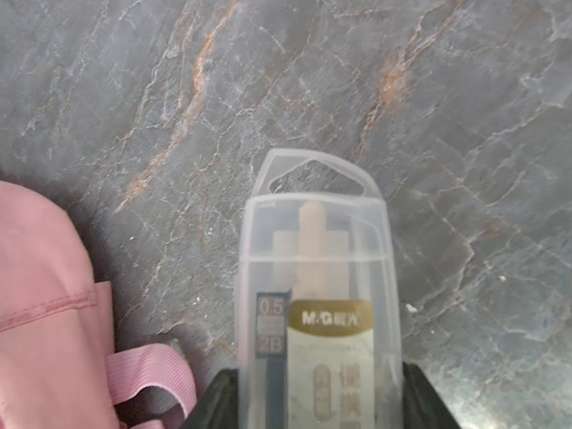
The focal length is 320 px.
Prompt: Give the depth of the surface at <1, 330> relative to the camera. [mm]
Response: 161

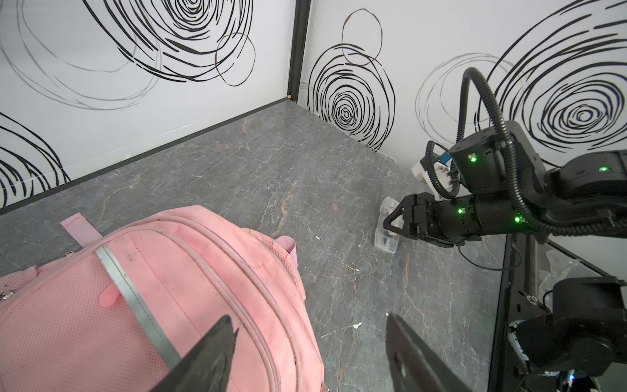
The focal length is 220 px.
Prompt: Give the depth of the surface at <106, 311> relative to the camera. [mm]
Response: 190

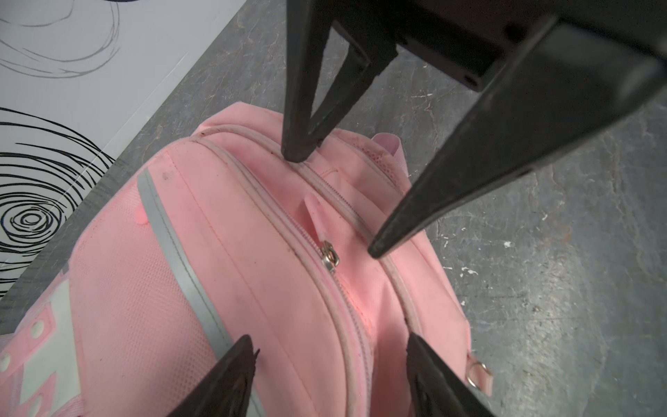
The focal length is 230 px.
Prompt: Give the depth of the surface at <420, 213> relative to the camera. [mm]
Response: 72

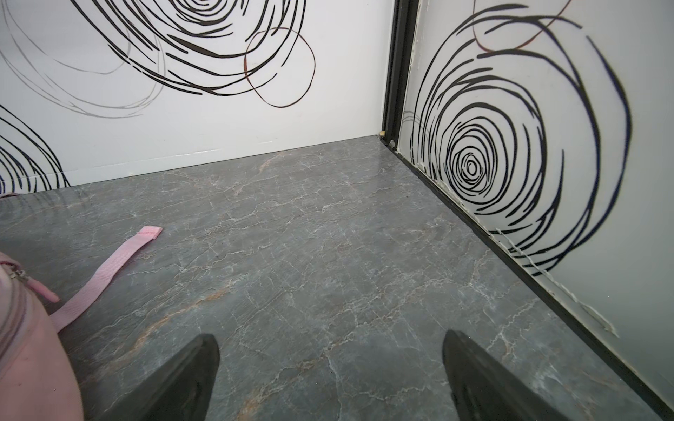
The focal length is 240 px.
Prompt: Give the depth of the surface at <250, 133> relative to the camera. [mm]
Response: 458

